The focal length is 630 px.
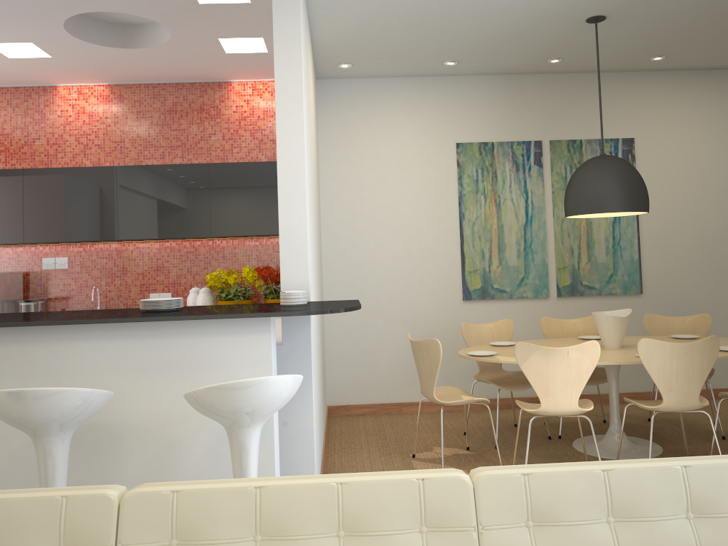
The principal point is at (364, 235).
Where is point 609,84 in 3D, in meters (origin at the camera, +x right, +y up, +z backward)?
(2.39, 1.47, -6.11)

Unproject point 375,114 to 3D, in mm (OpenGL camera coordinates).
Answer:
(105, 1164, -6017)

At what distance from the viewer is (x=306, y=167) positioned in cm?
356

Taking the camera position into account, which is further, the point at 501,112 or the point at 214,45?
the point at 501,112

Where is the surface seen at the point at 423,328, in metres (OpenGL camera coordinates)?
(0.56, -0.88, -5.94)

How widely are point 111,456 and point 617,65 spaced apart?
539cm

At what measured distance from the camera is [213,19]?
4.52 meters

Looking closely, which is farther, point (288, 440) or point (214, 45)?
point (214, 45)

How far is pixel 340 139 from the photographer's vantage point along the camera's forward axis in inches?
236

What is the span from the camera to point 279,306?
3.08m

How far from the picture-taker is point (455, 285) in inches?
235

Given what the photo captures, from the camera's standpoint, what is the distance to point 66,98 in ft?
19.4

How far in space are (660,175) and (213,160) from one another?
4.29m

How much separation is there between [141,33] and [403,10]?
7.05 feet

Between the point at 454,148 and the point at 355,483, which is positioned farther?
the point at 454,148

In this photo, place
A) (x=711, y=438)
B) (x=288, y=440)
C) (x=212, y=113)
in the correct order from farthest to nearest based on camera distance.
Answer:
1. (x=212, y=113)
2. (x=711, y=438)
3. (x=288, y=440)

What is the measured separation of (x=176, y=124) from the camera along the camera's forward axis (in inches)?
234

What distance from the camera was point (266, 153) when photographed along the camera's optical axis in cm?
596

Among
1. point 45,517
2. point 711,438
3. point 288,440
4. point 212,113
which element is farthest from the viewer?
point 212,113

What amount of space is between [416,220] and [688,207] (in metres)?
2.64

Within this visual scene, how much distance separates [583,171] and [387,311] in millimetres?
2253

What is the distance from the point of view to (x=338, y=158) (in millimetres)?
5982

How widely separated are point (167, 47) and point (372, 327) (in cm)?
302
